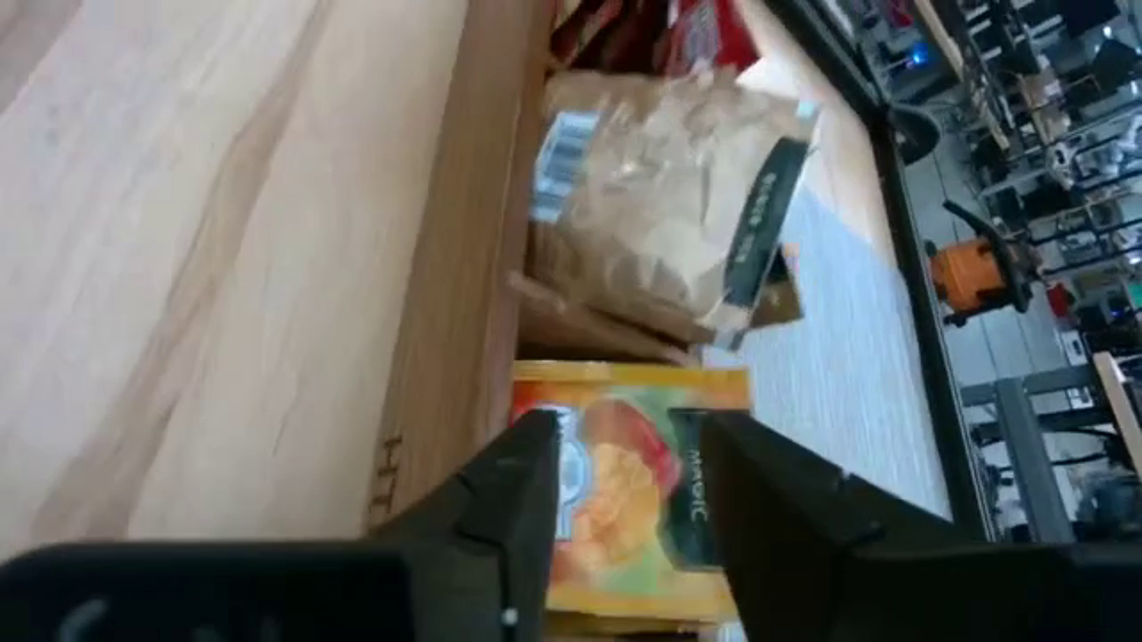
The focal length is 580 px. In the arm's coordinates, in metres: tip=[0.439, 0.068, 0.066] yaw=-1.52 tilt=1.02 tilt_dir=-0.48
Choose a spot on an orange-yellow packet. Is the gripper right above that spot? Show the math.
Orange-yellow packet: pixel (625, 482)
Going straight down, the gripper lands at: (445, 478)
Offset right in the picture ≈ 0.018 m
Offset up in the picture ≈ -0.006 m
Picture right, in the arm's axes = (cos(yaw), sin(yaw)) = (cos(-1.52), sin(-1.52)) = (0.051, -0.999)
Picture up, in the arm's axes = (-sin(yaw), cos(yaw)) = (0.999, 0.051)
Move = offset right * picture right + offset up * picture up = 0.018 * (0.051, -0.999) + (-0.006) * (0.999, 0.051) = (-0.005, -0.018) m
Target = tip + move = (0.439, 0.068) + (-0.005, -0.018) = (0.434, 0.050) m
Distance to move = sqrt((-0.005)^2 + (-0.018)^2) = 0.019 m
Lined up (within 0.02 m)? 0.019 < 0.02, so yes
